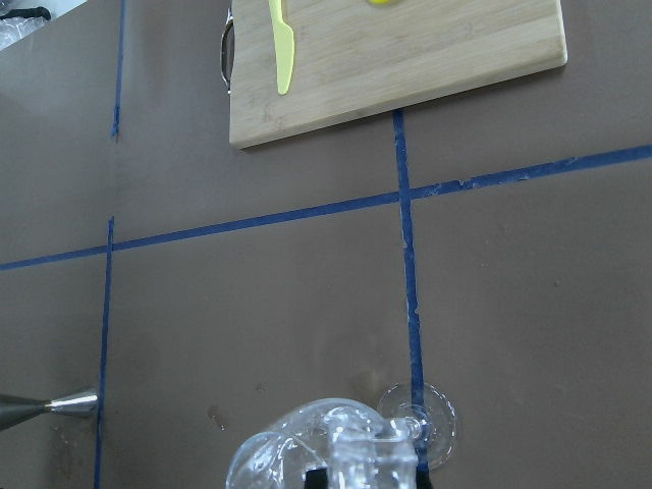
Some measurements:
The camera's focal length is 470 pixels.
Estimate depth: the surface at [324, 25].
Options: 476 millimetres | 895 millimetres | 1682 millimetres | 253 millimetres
476 millimetres
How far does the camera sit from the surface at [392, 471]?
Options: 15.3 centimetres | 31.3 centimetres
15.3 centimetres
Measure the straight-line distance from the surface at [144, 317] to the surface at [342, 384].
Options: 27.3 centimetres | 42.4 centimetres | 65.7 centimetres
27.3 centimetres
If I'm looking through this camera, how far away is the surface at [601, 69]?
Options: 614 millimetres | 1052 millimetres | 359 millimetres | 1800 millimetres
359 millimetres
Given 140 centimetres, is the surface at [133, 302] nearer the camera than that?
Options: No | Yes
Yes
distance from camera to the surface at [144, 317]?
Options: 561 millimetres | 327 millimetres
561 millimetres
